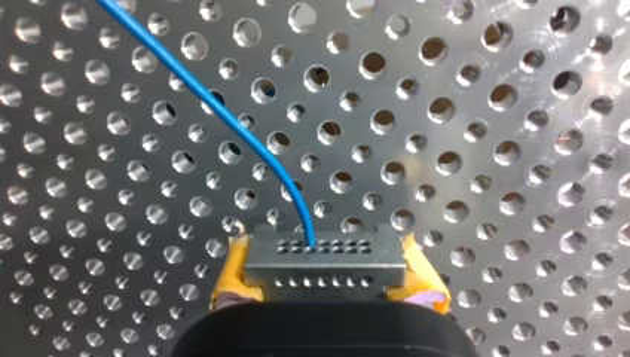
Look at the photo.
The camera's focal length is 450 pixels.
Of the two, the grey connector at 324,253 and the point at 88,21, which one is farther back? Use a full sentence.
Comparing how far the grey connector at 324,253 and the point at 88,21 are from the camera, the farther is the point at 88,21.

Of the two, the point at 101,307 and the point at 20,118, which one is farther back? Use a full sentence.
Comparing how far the point at 101,307 and the point at 20,118 are from the camera, the farther is the point at 101,307.

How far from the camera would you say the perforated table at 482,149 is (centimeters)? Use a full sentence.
From the lens, the perforated table at 482,149 is about 16.0 centimeters away.

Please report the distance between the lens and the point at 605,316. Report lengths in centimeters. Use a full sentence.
Along the camera's viewing axis, the point at 605,316 is 18.1 centimeters out.

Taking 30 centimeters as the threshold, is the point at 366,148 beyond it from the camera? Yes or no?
no

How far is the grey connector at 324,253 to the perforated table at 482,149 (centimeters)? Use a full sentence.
The segment joining the grey connector at 324,253 and the perforated table at 482,149 has a length of 8.0 centimeters.

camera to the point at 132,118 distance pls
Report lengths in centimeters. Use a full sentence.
The point at 132,118 has a depth from the camera of 17.3 centimeters.

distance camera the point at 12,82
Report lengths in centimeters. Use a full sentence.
Along the camera's viewing axis, the point at 12,82 is 17.4 centimeters out.

